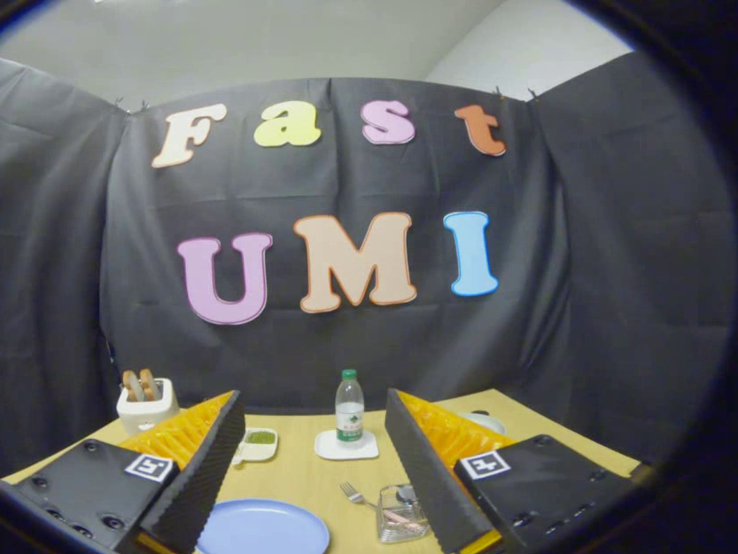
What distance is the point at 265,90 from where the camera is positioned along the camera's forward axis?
834 mm

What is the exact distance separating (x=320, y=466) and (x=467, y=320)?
62.9 cm

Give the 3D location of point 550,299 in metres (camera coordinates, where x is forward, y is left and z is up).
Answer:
(0.858, -0.633, -0.082)

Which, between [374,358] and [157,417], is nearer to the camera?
[157,417]

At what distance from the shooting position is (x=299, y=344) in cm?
80.2

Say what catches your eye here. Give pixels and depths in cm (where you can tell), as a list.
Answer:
- white toaster [145, 409]: 37.8 cm
- white square coaster [335, 450]: 53.4 cm
- small white dish [260, 442]: 53.1 cm
- blue plate [262, 535]
- clear water bottle [348, 406]
- clear cutlery holder [400, 513]

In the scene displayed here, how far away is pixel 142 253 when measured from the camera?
733mm

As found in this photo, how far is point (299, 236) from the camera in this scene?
2.687 feet

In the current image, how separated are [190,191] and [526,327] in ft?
4.019

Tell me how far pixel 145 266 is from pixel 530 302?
1.275 meters

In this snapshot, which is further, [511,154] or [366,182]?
[511,154]

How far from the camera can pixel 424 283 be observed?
85.9cm

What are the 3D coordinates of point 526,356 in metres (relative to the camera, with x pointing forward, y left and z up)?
(0.859, -0.554, -0.303)

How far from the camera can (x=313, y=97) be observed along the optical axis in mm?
852

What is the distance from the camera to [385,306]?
84.0 cm

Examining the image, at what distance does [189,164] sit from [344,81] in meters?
0.696

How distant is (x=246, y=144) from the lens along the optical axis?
2.659ft
